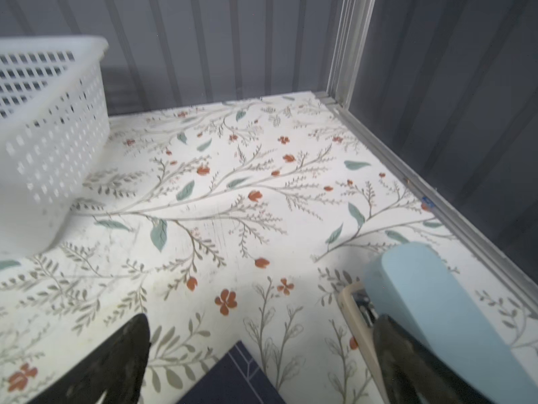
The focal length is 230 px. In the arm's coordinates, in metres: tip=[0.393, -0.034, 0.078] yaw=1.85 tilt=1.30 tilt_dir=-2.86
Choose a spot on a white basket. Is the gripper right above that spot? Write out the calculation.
White basket: pixel (31, 118)
Going straight down, the gripper lands at: (264, 367)
Gap right in the image ≈ -0.156 m
Gap up in the image ≈ 0.106 m
Image right, in the arm's axes = (cos(yaw), sin(yaw)) = (cos(1.85), sin(1.85)) = (-0.276, 0.961)
Image up, in the arm's axes = (-sin(yaw), cos(yaw)) = (-0.961, -0.276)
Move = gap right · image right + gap up · image up = -0.156 · (-0.276, 0.961) + 0.106 · (-0.961, -0.276) = (-0.059, -0.179) m
New position = tip + move = (0.393, -0.034) + (-0.059, -0.179) = (0.334, -0.213) m
Length of the move = √((-0.059)² + (-0.179)²) = 0.188 m
Lined up (within 0.02 m)? 0.188 ≥ 0.02, so no
